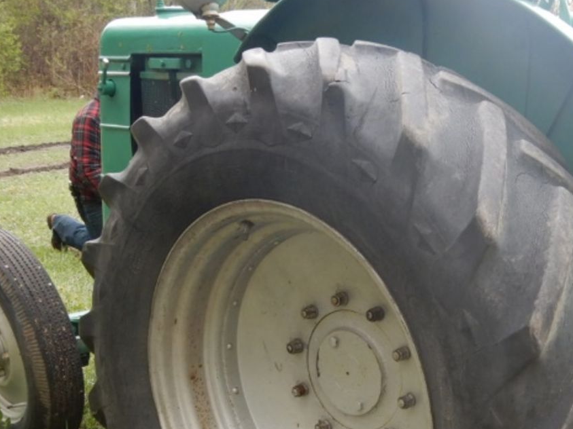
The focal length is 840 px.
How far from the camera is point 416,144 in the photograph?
130cm

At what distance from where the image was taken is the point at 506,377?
121 centimetres

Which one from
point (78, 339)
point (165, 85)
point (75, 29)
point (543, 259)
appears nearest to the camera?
point (543, 259)

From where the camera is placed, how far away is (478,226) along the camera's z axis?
1232mm

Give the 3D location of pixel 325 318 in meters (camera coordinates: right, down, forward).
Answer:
(0.09, 0.23, 1.84)

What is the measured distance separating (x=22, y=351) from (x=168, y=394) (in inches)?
29.6

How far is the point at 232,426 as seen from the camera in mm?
1991

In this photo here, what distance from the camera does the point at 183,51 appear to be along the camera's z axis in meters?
3.23

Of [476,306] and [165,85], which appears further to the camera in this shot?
[165,85]

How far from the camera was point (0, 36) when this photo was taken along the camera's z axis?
20.8m

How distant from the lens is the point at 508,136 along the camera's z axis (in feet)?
4.45

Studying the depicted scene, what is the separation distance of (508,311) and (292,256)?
2.44ft

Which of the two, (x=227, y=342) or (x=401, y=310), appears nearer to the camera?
(x=401, y=310)

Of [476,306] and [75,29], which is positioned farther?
[75,29]

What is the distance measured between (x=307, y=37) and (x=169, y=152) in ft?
1.54

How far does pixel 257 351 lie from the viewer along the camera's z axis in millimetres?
1994

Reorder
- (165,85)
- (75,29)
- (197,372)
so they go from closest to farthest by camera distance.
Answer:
(197,372)
(165,85)
(75,29)

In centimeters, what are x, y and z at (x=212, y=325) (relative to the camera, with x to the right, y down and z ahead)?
(-17, 26, 198)

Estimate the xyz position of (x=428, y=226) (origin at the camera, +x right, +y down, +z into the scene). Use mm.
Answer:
(216, 18, 1277)

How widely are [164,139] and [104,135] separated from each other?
2.00m

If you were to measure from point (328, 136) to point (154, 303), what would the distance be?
67cm

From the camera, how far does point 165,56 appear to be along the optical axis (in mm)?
3329

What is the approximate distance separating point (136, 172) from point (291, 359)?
54 cm
